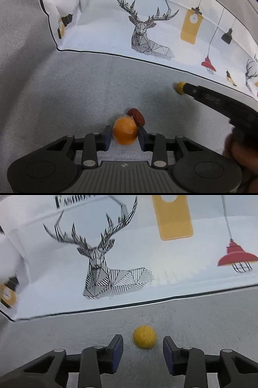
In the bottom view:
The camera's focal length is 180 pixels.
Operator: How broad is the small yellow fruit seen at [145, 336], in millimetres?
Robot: Approximately 29 mm.
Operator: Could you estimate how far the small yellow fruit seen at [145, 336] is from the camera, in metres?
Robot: Its depth is about 0.20 m.
